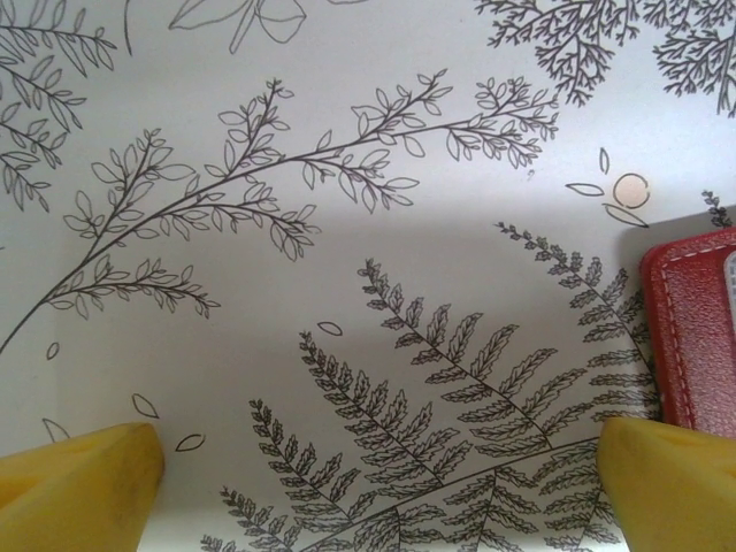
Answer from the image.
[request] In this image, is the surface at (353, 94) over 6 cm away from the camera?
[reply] Yes.
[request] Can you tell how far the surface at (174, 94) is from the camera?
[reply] 8.8 cm.
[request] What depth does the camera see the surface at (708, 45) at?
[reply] 8.9 cm.
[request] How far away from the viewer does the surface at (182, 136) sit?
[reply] 8.9 cm.
